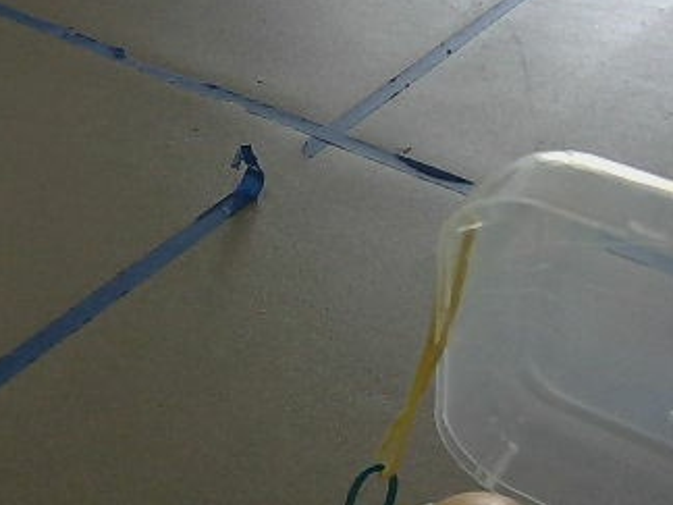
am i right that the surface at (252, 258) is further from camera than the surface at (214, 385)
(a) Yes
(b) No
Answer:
a
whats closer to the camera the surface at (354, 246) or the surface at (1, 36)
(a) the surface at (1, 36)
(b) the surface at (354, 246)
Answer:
b
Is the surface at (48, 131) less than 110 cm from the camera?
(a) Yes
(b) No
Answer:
a
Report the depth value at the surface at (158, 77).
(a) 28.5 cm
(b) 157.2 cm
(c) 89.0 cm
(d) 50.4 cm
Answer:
d
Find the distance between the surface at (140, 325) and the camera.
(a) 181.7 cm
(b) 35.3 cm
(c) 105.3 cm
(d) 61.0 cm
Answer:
b
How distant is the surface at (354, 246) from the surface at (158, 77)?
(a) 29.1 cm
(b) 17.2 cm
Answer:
b
